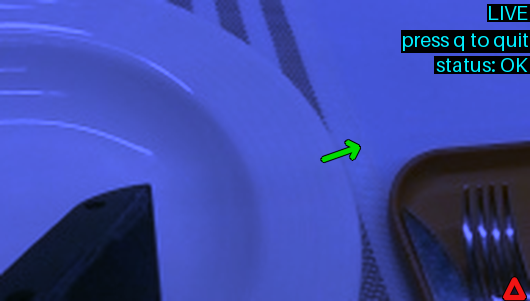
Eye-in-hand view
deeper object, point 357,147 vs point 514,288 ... point 357,147
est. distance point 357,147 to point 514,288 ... 8.8 cm
